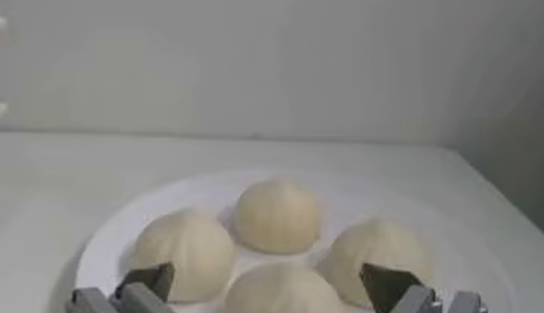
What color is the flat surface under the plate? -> White or pale grey
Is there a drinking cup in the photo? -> No, there isn't one
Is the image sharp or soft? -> Soft and slightly blurry
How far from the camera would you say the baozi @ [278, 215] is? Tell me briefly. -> The baozi @ [278, 215] has a depth from the camera of 41.2cm.
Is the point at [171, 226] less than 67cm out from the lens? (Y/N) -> Y
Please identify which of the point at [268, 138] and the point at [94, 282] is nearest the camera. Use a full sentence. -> Of the two, the point at [268, 138] and the point at [94, 282], the one nearest the camera is the point at [94, 282].
